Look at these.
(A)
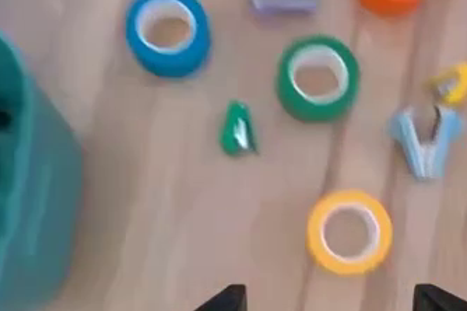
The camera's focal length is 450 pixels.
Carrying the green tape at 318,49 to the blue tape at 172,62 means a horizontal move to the left in the frame.
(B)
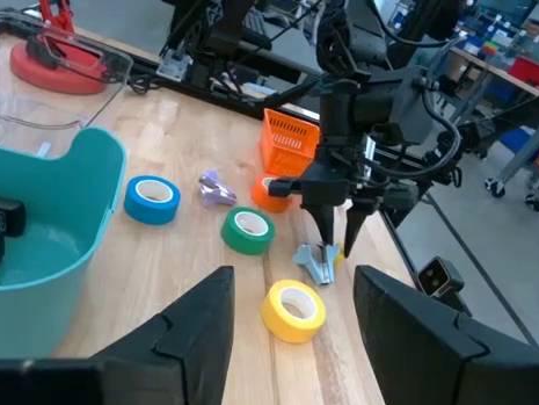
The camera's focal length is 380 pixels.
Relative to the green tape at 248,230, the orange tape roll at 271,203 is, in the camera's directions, 0.03 meters right, 0.03 meters up and 0.09 meters forward.
